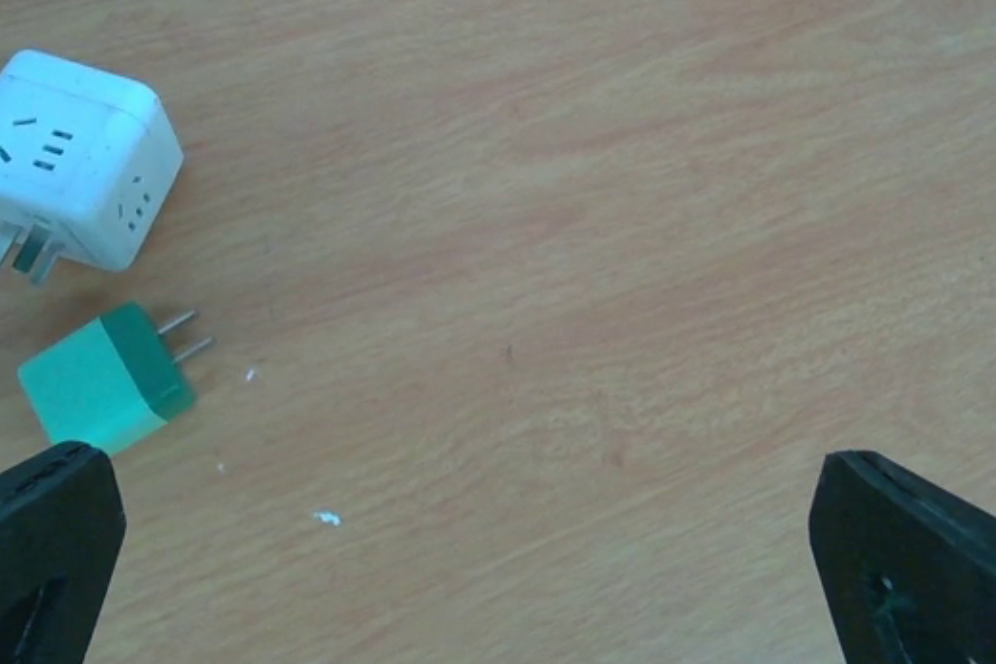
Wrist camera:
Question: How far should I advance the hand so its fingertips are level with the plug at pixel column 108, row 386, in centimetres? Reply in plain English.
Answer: The remaining forward travel before the fingers are even with the plug at pixel column 108, row 386 is 13.0cm.

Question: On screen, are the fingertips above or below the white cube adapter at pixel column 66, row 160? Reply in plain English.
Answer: In the camera image, the fingertips are below the white cube adapter at pixel column 66, row 160.

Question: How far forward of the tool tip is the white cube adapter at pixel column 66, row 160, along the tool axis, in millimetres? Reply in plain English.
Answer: Looking down the gripper's axis, the fingertips are behind the white cube adapter at pixel column 66, row 160 by 164mm.

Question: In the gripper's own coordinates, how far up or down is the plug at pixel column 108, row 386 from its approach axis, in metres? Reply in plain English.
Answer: For the arm to point straight at the plug at pixel column 108, row 386, its up/down shift in the gripper's own frame is 0.088m down.

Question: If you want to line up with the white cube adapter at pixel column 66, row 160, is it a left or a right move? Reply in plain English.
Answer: In the photo, the white cube adapter at pixel column 66, row 160 is found to the left of the gripper.

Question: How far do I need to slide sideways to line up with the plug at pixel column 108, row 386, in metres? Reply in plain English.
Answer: The lateral shift required before the jaws line up with the plug at pixel column 108, row 386 is 0.122m to the left.

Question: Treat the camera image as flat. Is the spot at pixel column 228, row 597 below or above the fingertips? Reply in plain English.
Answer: In the camera image, the spot at pixel column 228, row 597 is below the fingertips.

